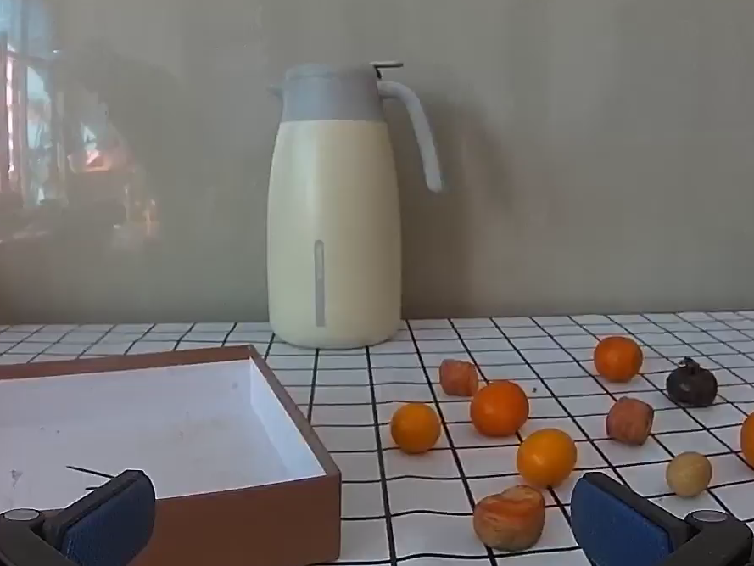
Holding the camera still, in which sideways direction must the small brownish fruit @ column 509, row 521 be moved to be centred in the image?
Left

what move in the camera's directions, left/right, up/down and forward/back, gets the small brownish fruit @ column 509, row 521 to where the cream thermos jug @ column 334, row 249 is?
98 millimeters left, 165 millimeters up and 302 millimeters forward

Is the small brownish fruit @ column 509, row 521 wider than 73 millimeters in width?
No

